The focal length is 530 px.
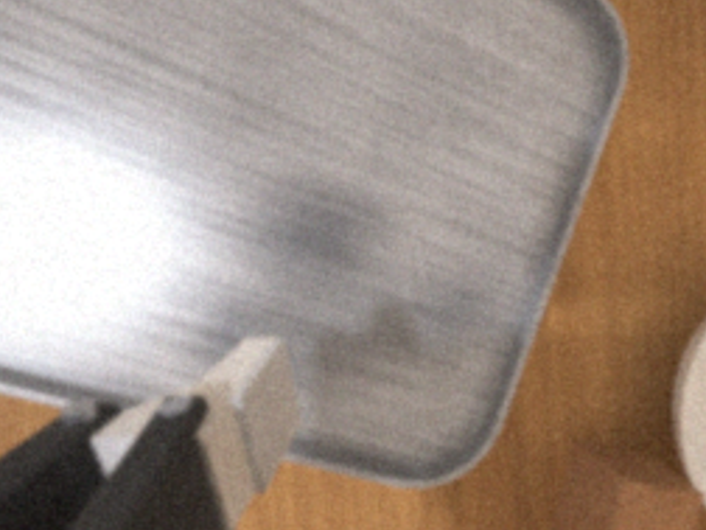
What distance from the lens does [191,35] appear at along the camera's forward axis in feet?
0.54

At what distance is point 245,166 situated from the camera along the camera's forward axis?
167 millimetres

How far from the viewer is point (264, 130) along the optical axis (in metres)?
0.17

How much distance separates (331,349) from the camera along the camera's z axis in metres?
0.17

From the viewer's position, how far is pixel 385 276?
17.0cm

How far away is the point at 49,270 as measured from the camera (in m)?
0.17

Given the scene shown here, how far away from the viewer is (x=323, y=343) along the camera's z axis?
0.17m

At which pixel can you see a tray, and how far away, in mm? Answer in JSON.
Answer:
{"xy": [197, 110], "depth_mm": 165}

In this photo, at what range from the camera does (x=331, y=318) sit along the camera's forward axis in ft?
0.56
